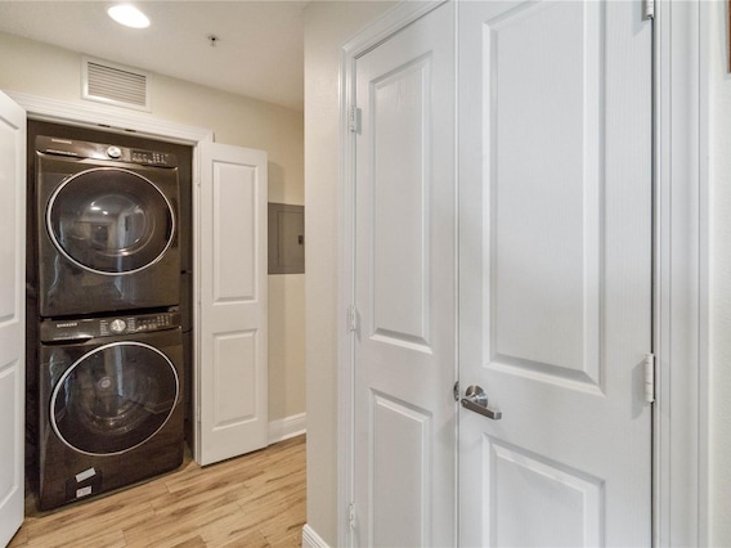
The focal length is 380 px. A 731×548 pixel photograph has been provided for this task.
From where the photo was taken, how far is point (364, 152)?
55.8 inches

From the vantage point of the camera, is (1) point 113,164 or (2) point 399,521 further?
(1) point 113,164

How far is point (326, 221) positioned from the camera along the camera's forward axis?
164 cm

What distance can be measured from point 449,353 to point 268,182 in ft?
7.62

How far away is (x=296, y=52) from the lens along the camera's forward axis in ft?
7.34

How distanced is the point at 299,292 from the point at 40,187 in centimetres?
176

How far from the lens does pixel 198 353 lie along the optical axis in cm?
262

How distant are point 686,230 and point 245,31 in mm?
2166

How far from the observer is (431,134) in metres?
1.18

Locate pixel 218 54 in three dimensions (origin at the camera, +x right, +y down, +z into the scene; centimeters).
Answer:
(-88, -130, 226)

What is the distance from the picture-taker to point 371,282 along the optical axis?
4.64 feet

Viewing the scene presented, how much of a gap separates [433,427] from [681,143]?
0.95 m

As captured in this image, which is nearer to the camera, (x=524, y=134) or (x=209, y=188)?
(x=524, y=134)

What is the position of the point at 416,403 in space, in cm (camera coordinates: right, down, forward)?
(17, 42, 125)

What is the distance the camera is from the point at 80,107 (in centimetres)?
223

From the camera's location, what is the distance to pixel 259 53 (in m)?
2.24

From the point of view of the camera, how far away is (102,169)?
223 cm

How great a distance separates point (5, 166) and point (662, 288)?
8.58 ft

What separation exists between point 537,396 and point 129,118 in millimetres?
2719

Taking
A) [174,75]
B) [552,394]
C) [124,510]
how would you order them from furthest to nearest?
[174,75] > [124,510] > [552,394]

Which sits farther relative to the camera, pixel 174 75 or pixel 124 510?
pixel 174 75

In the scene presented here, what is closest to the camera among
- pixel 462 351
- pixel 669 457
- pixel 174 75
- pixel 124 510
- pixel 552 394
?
pixel 669 457

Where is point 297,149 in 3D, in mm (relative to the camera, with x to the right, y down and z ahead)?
(-567, -1042, 3195)
